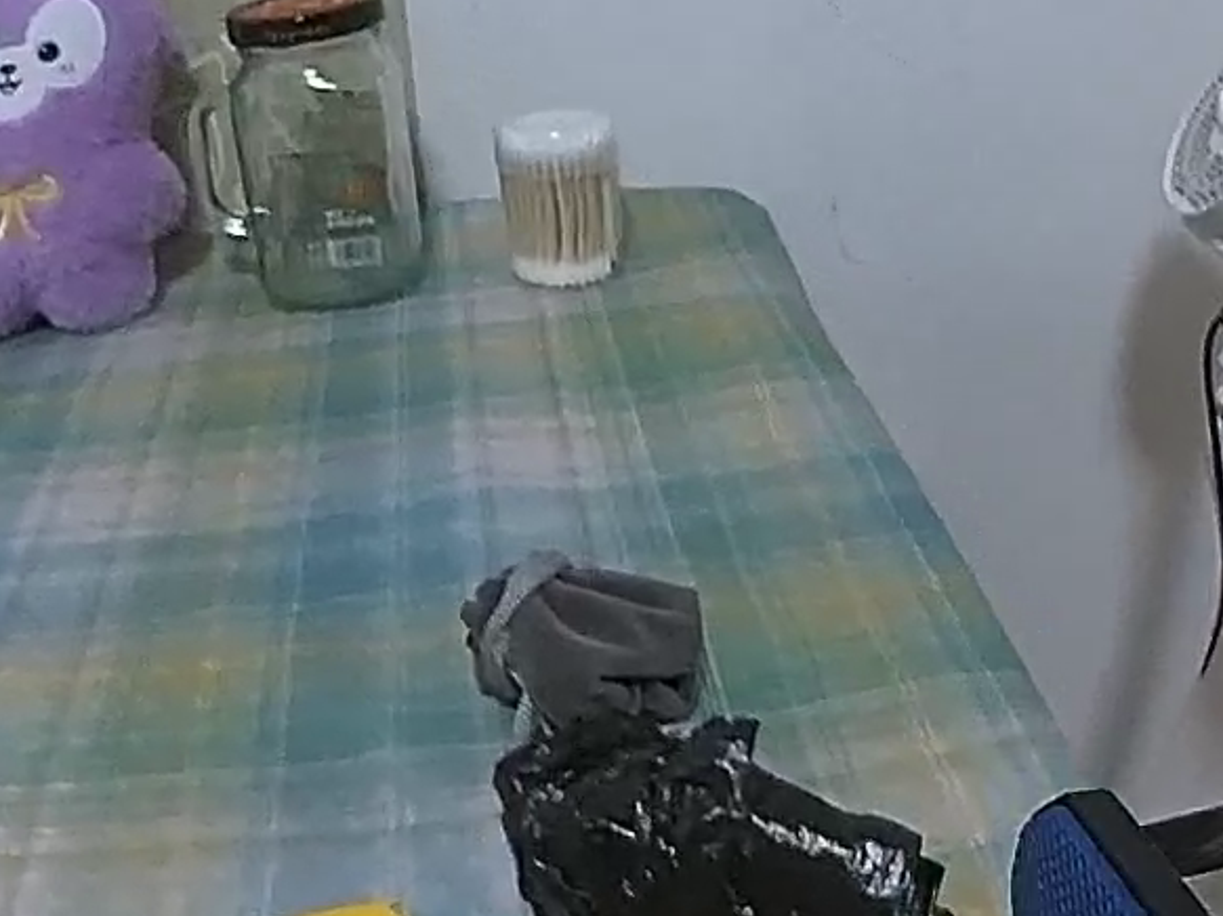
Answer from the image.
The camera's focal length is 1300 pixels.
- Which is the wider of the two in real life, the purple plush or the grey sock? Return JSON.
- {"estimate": "purple plush"}
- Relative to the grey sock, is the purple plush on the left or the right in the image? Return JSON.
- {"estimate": "left"}
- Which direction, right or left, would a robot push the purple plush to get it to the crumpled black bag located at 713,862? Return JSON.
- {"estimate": "right"}
